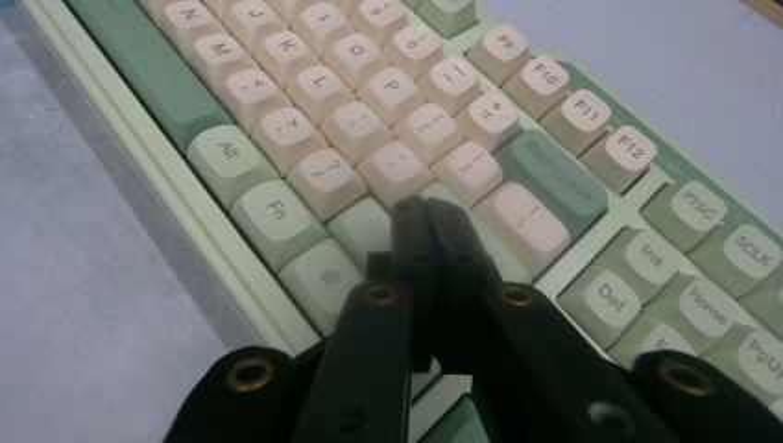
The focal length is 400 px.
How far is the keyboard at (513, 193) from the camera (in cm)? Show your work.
Actual span ≈ 21.6 cm
Endpoints: (118, 143), (774, 227)
Span in pixels = √((774 − 118)² + (227 − 143)²) = 661 px
Depth = focal length × actual span / span in pixels = 400 × 21.6 / 661 = 13.1 cm
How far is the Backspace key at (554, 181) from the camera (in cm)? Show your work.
Actual span ≈ 3.5 cm
Endpoints: (511, 142), (595, 219)
Span in pixels = √((595 − 511)² + (219 − 142)²) = 114 px
Depth = focal length × actual span / span in pixels = 400 × 3.5 / 114 = 12.3 cm
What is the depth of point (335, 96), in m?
0.128
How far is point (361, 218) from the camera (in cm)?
10.9
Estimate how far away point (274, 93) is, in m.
0.124
